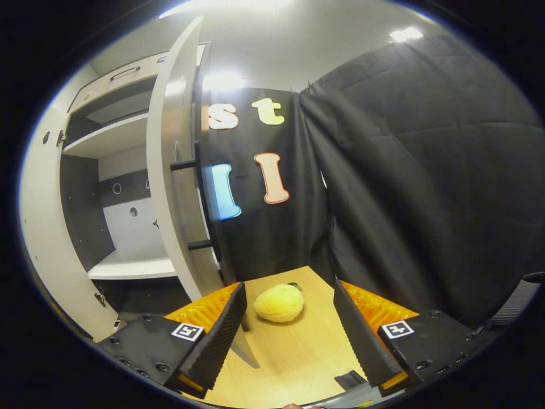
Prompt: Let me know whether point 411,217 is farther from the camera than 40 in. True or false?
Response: False

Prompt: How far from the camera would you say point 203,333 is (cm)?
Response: It's roughly 6.4 cm from the lens.

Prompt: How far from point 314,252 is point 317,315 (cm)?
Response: 51.5 cm or so.

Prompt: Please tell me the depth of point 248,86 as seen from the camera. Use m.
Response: Looks like 1.131 m.

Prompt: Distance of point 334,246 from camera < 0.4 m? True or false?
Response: False

